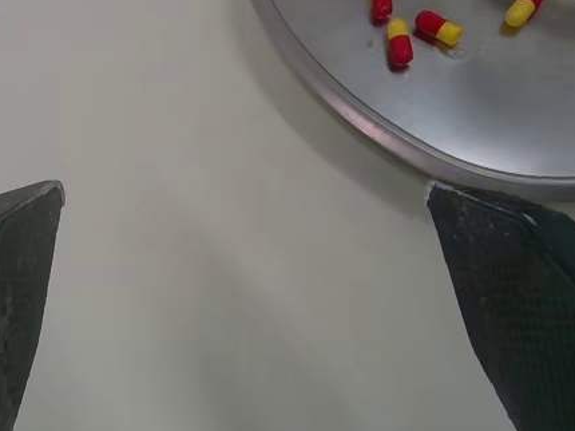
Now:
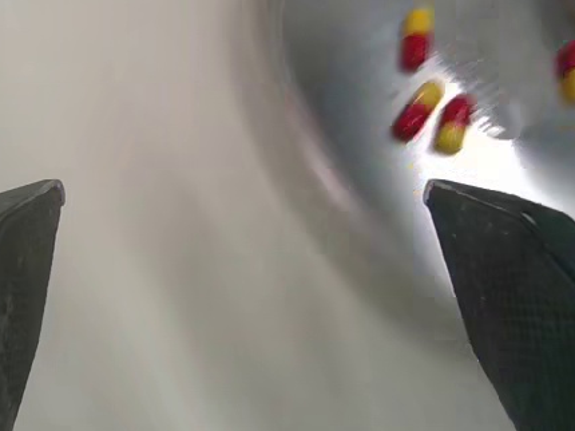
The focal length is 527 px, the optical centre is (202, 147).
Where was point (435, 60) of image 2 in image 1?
[398, 14]
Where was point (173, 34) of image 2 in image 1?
[187, 29]
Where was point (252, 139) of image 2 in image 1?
[263, 91]
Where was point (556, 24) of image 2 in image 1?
out of view
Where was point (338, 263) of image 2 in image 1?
[352, 166]
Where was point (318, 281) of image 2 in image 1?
[338, 183]
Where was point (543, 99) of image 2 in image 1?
[491, 28]
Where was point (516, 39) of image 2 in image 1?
out of view
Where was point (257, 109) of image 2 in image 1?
[264, 69]
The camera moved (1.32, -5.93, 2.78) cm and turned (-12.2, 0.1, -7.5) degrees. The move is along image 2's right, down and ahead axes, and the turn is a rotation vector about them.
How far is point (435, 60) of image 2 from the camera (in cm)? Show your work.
Same point in image 1: (398, 14)
Lens distortion: small
Corrected for the turn = (398, 14) rotated by (12.2, -0.1, 7.5) degrees = (436, -84)
Shift in y = -84 − 60 = -144 px
Pixels from centre = -84 − 147 = -231 px
Depth = (focal length × move down − pixels from centre × move ahead) ÷ shift = (527 × (-5.93) − (-231) × 2.78) ÷ (-144) = (-3125.11 − (-642.18)) ÷ (-144) = -2482.93 ÷ (-144) = 17.2 cm
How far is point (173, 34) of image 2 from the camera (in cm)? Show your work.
Same point in image 1: (187, 29)
Lens distortion: small
Corrected for the turn = (187, 29) rotated by (12.2, -0.1, 7.5) degrees = (209, -98)
Shift in y = -98 − 34 = -132 px
Pixels from centre = -98 − 147 = -245 px
Depth = (focal length × move down − pixels from centre × move ahead) ÷ shift = (527 × (-5.93) − (-245) × 2.78) ÷ (-132) = (-3125.11 − (-681.1)) ÷ (-132) = -2444.01 ÷ (-132) = 18.5 cm
